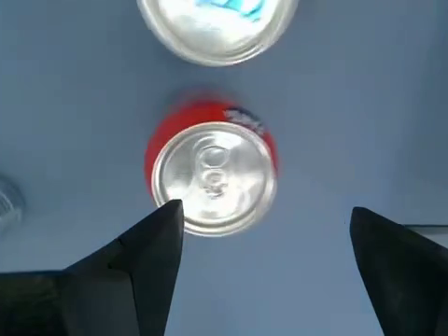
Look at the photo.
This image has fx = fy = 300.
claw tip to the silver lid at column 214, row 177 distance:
4.5cm.
